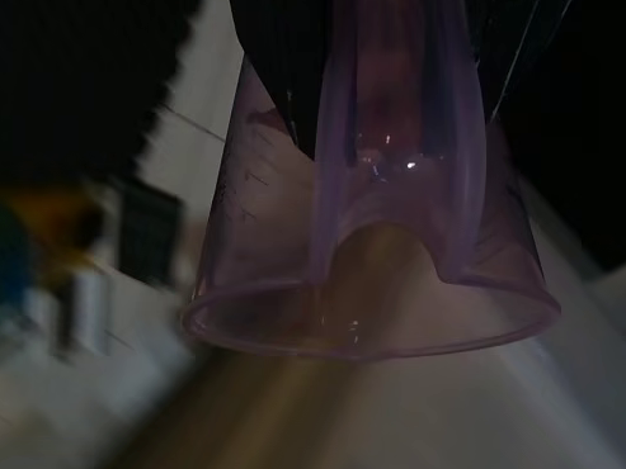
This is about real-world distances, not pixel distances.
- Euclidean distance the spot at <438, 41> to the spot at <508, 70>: 1 cm.
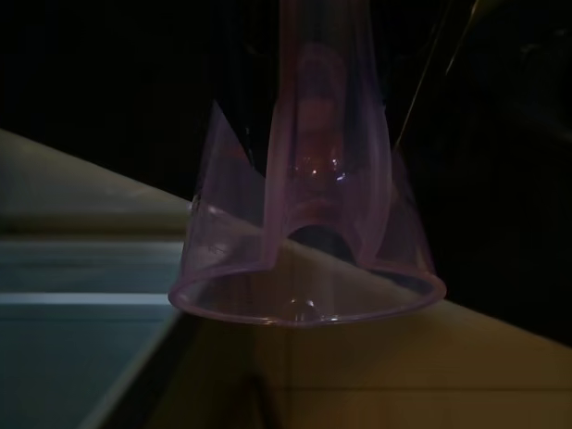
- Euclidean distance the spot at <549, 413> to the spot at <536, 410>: 3 cm.
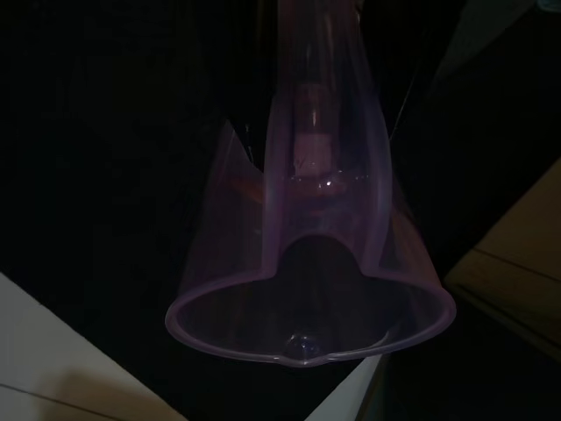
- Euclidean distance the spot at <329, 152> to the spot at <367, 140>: 1 cm.
